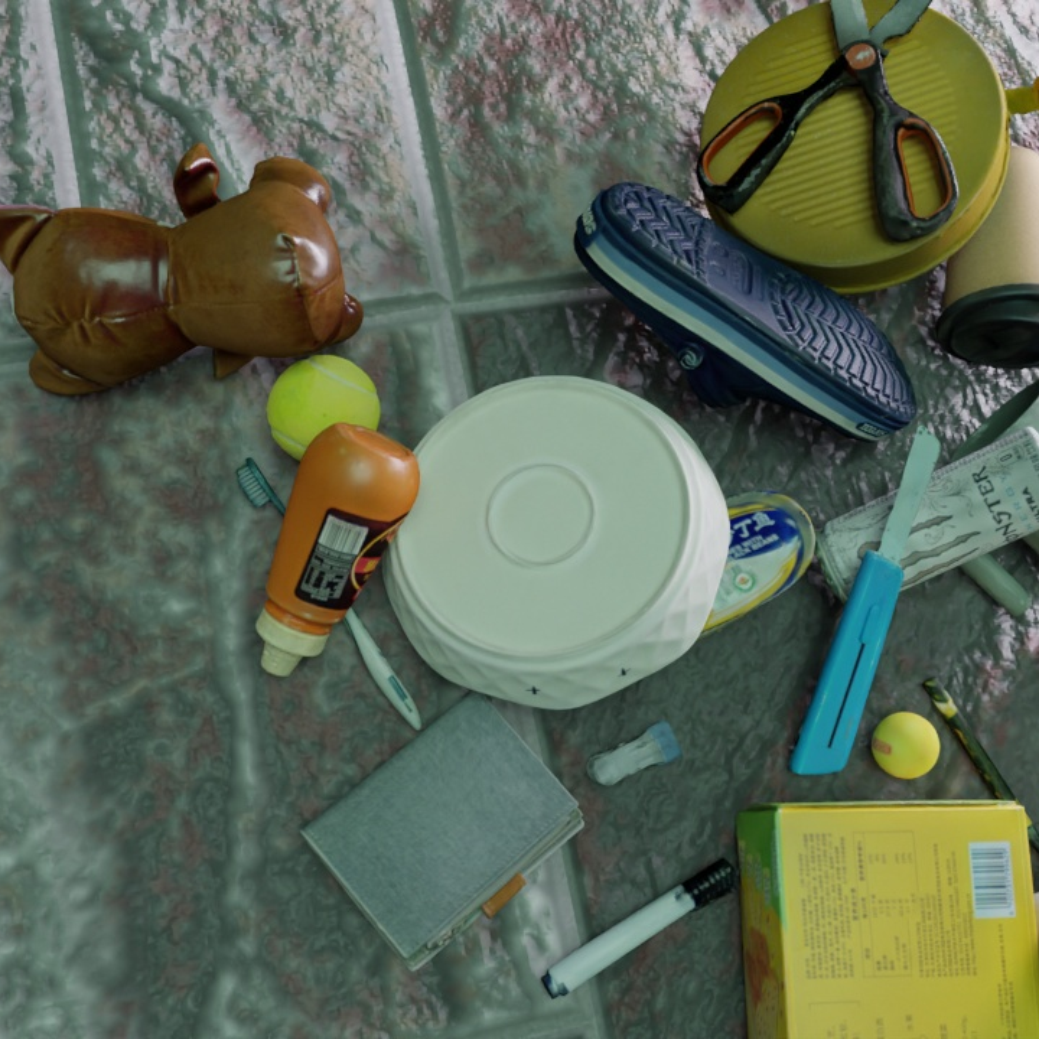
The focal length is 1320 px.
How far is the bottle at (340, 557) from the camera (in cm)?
74.3
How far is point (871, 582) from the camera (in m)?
0.776
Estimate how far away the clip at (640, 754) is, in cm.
79.1
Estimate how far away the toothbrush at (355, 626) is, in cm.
78.0
